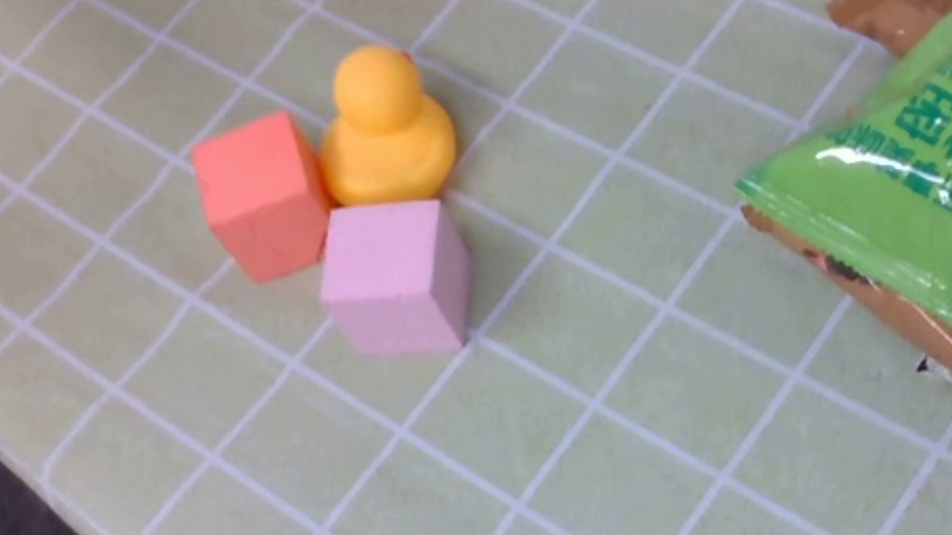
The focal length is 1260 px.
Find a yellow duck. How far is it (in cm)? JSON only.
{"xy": [391, 145], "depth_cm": 41.7}
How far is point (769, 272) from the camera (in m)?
0.405
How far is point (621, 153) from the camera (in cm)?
43.4
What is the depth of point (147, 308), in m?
0.444
